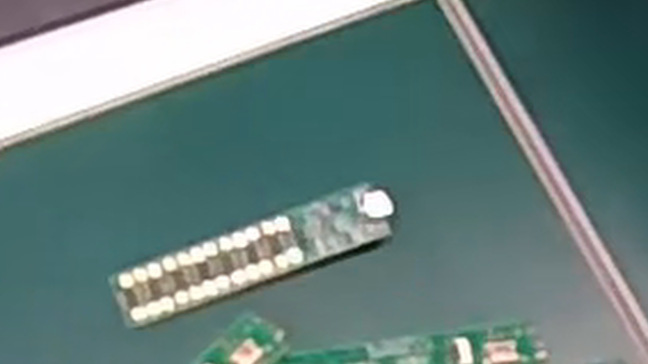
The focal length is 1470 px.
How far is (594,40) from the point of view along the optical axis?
512 mm

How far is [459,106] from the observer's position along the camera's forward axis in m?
0.458

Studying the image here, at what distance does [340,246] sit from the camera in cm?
42.9

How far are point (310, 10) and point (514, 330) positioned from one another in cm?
12.3

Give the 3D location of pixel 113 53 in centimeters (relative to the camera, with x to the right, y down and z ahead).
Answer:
(-6.6, -4.0, 45.8)

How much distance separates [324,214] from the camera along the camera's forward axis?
0.429m

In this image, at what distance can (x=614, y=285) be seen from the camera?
0.433 m

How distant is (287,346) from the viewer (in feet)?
1.363

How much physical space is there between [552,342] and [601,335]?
0.014 meters

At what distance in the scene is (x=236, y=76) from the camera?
46.2cm

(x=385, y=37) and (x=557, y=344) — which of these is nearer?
(x=557, y=344)

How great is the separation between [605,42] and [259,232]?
0.506 ft

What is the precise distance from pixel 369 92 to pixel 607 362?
0.111 meters

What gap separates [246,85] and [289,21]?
26 mm

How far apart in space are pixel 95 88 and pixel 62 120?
1.4 cm

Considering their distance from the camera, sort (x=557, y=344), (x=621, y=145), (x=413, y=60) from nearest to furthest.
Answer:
(x=557, y=344)
(x=413, y=60)
(x=621, y=145)

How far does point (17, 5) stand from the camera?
45.7 centimetres

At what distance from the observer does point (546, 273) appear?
431mm

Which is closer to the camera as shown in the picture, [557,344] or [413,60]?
[557,344]

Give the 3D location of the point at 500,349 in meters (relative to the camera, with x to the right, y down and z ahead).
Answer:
(0.050, 0.047, 0.418)

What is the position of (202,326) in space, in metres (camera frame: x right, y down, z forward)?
(-0.035, 0.041, 0.418)

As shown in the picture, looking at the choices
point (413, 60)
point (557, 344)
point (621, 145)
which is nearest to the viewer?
point (557, 344)

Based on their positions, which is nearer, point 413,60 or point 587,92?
point 413,60
